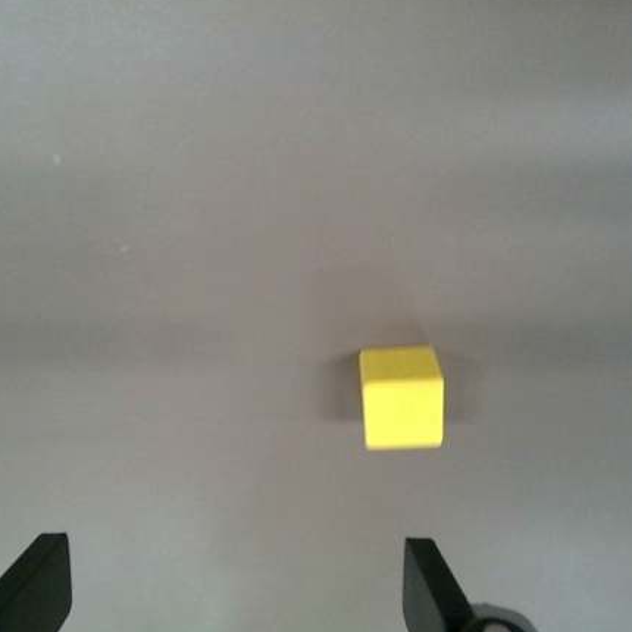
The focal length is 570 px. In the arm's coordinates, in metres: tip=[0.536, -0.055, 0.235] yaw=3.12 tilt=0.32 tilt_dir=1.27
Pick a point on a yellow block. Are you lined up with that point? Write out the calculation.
Yellow block: pixel (401, 378)
Where the gripper would land: (291, 286)
Offset right in the picture: about 0.072 m
Offset up in the picture: about -0.045 m
Picture right, in the arm's axes = (cos(yaw), sin(yaw)) = (cos(3.12), sin(3.12)) = (-1.000, 0.022)
Picture up, in the arm's axes = (-sin(yaw), cos(yaw)) = (-0.022, -1.000)
Move = offset right * picture right + offset up * picture up = 0.072 * (-1.000, 0.022) + (-0.045) * (-0.022, -1.000) = (-0.071, 0.047) m
New position = tip + move = (0.536, -0.055) + (-0.071, 0.047) = (0.465, -0.008) m
Length of the move = sqrt((-0.071)^2 + 0.047^2) = 0.085 m
Lined up (within 0.02 m)? 0.085 >= 0.02, so no
